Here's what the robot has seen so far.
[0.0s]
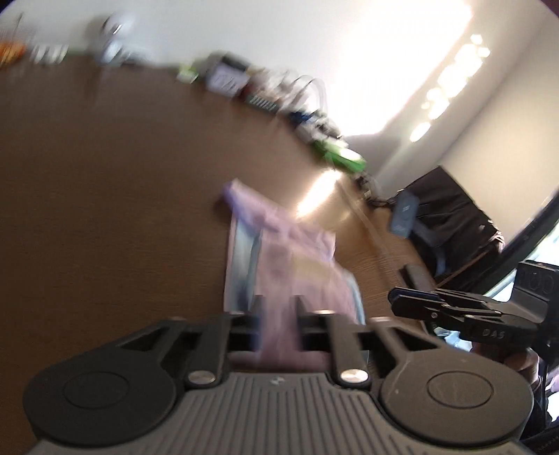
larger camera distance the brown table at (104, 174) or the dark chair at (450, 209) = the dark chair
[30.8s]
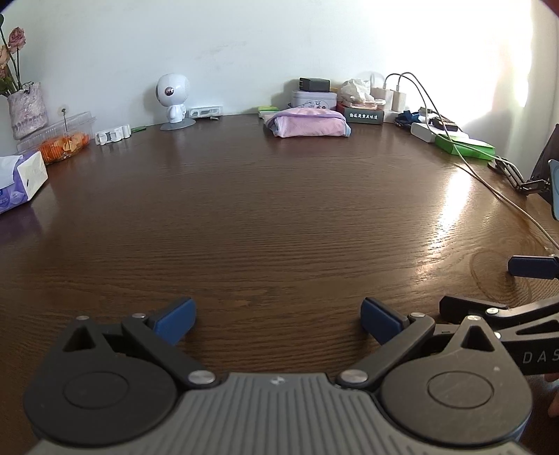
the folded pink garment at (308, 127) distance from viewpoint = 42.8 cm
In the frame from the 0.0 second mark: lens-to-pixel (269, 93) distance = 62.4 cm
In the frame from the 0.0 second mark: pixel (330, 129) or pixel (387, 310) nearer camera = pixel (387, 310)
